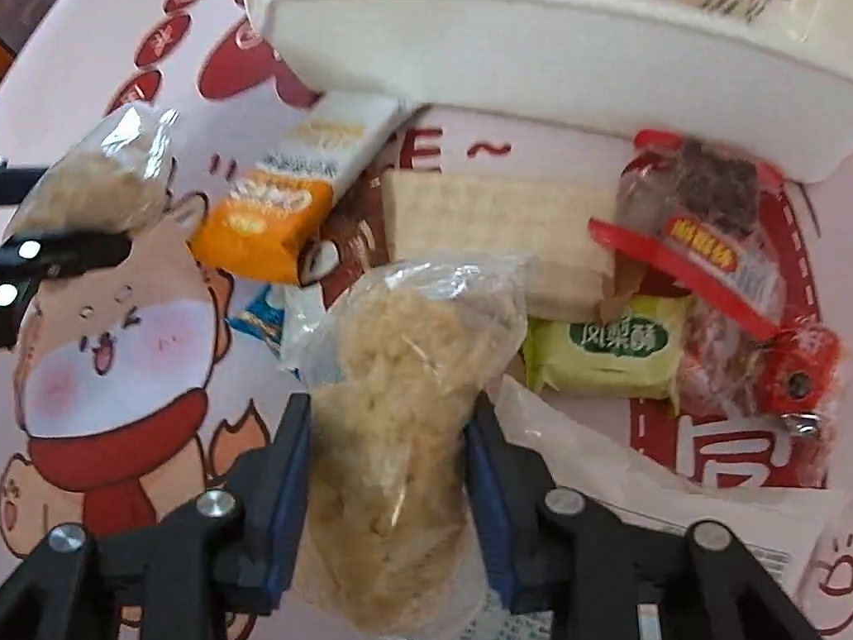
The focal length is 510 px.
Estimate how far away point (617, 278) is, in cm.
16.3
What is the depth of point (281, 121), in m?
0.268
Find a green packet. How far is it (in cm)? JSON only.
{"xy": [631, 356], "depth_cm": 16.1}
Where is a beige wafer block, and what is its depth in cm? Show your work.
Position in the image: (433, 211)
Edge pixels: (387, 238), (613, 254)
Apparent span = √((613 - 387)² + (254 - 238)²) = 227 px
Real span ≈ 8.6 cm
Depth = focal length × real span / apparent span = 510 × 8.6 / 227 = 19.3 cm
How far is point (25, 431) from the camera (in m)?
0.241
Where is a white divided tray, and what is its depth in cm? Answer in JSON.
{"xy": [796, 88], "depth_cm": 12.9}
